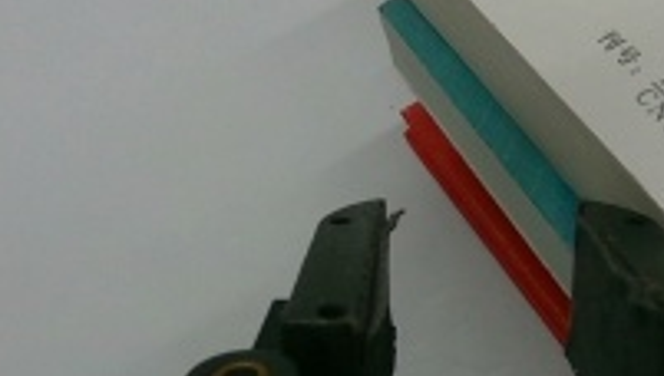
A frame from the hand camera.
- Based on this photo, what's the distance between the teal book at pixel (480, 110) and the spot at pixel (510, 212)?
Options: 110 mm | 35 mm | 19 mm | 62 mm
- 19 mm
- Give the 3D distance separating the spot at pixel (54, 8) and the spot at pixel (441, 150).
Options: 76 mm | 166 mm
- 166 mm
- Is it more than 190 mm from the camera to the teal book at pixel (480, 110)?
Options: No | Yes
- No
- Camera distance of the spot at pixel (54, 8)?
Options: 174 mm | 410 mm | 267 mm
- 267 mm
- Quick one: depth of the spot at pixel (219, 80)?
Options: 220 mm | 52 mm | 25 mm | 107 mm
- 220 mm
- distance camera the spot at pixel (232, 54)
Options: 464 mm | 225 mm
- 225 mm
